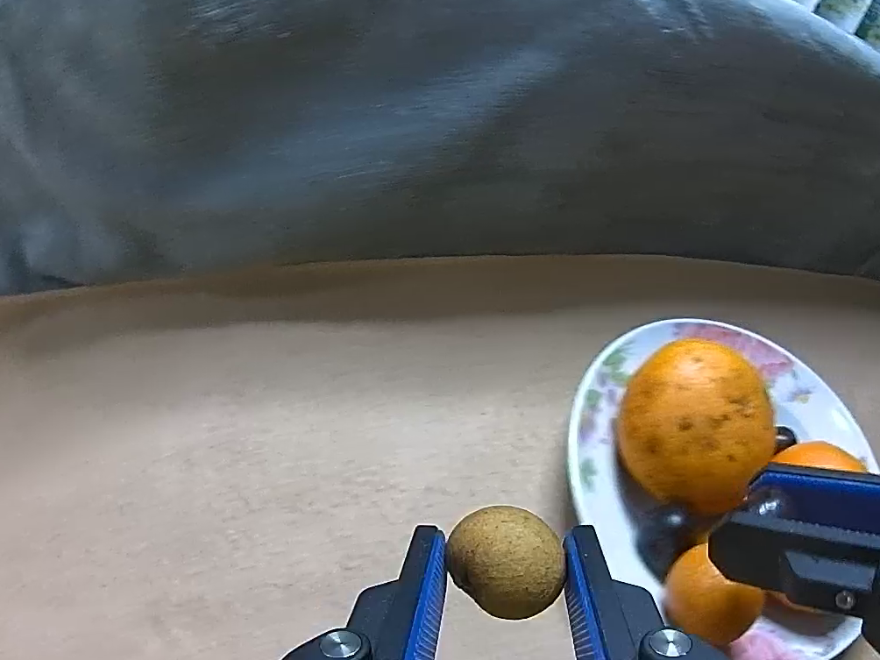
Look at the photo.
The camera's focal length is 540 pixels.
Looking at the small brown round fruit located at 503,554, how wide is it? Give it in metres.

0.027 metres.

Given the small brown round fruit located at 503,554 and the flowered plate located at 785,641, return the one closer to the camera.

The small brown round fruit.

